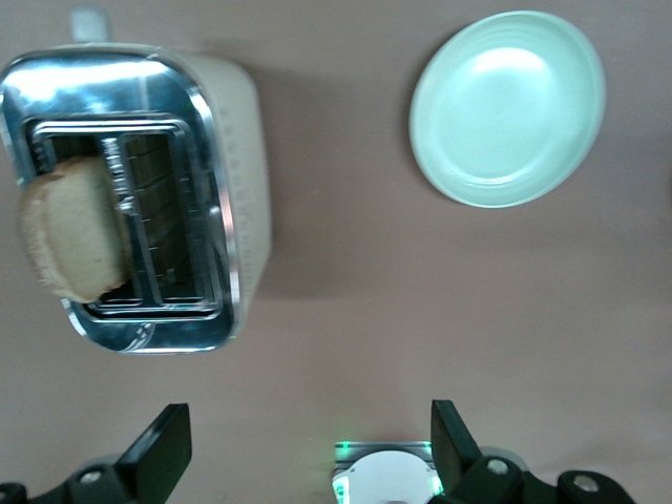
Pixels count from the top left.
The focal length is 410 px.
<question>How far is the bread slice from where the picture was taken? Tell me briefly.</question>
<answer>Depth: 11.3 inches.</answer>
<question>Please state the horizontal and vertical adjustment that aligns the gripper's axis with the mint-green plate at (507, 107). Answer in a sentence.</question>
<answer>To center the mint-green plate at (507, 107) on the tool axis, the gripper moves 7.6 inches right and 7.9 inches up.</answer>
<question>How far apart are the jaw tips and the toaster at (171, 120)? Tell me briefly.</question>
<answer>8.6 inches in a straight line.</answer>
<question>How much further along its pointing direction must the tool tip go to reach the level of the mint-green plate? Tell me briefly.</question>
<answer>11.7 inches from the fingertips.</answer>
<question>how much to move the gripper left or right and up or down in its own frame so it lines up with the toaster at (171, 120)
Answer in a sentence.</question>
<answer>To line the gripper up with the toaster at (171, 120) in its own frame, it should move 4.1 inches left and 5.7 inches up.</answer>
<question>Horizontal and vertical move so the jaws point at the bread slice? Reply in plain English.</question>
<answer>Needs 7.0 inches left and 2.7 inches up to point at the bread slice.</answer>
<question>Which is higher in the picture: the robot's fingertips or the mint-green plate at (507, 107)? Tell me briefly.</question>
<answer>The mint-green plate at (507, 107) is higher in the picture.</answer>
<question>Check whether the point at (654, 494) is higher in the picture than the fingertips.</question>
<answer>No.</answer>
